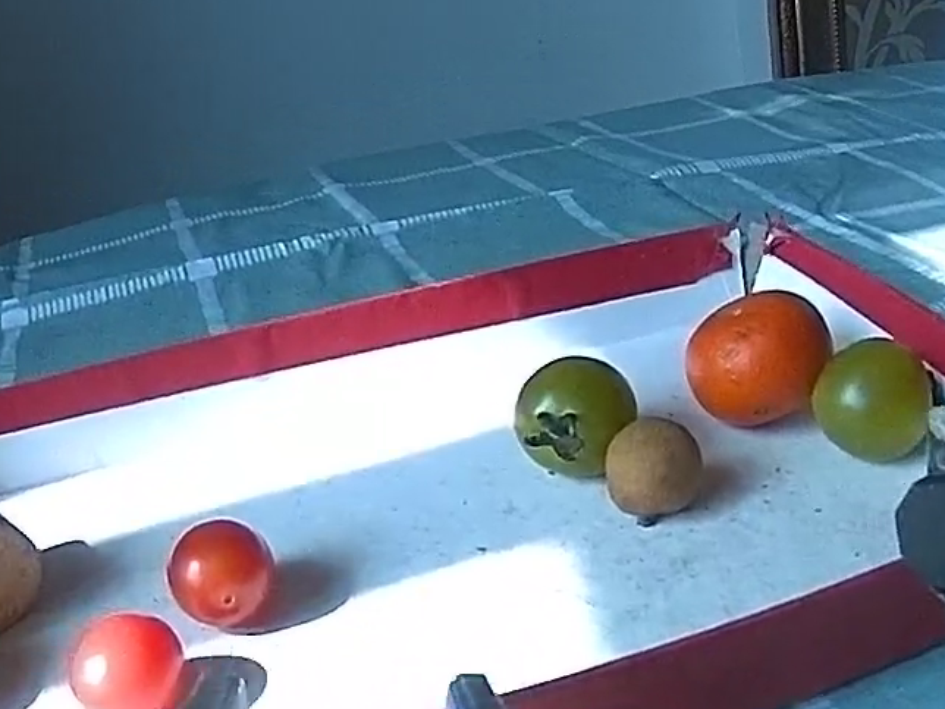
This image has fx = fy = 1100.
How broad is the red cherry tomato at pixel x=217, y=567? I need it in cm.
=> My estimate is 2.6 cm.
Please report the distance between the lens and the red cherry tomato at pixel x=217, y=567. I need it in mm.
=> About 262 mm from the camera.
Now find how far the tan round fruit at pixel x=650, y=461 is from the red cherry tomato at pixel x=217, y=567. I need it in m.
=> Looks like 0.114 m.
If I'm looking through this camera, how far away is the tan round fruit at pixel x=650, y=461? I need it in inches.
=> It's 10.9 in away.
